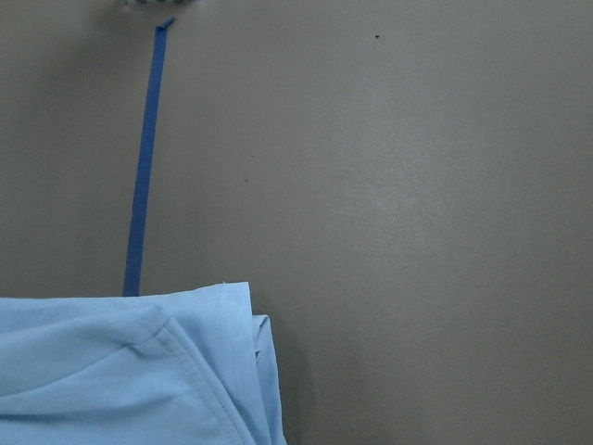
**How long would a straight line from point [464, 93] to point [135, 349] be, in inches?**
around 11.9 in

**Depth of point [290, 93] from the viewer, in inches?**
around 13.5 in

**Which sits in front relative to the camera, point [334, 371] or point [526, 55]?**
point [334, 371]

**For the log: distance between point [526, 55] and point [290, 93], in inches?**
around 7.9 in

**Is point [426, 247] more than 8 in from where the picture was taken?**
yes

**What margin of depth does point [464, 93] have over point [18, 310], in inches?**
around 2.9 in

